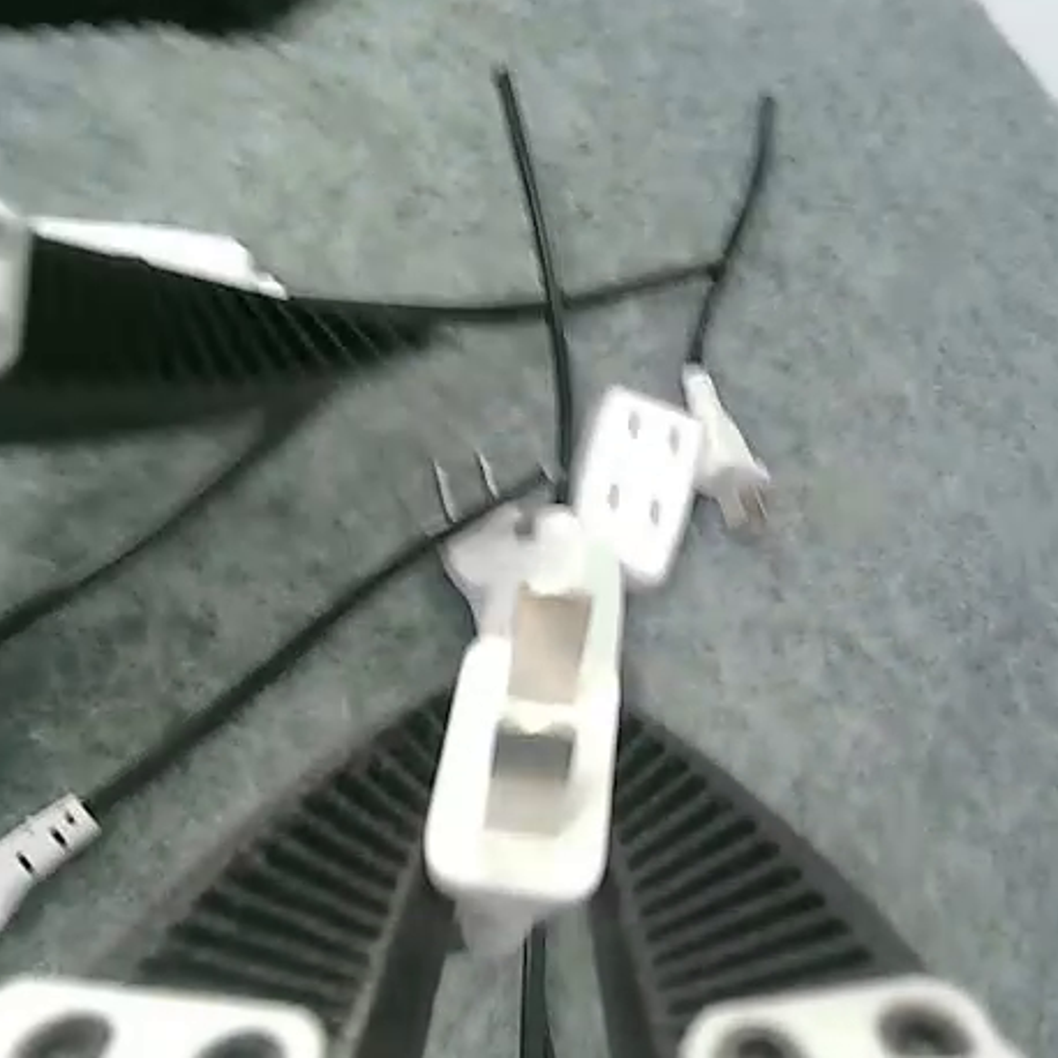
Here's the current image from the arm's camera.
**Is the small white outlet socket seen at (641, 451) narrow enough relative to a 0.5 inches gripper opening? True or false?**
false

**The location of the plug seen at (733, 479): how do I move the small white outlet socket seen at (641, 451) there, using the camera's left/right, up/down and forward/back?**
right: 1.0 inches / down: 0.3 inches / forward: 0.5 inches

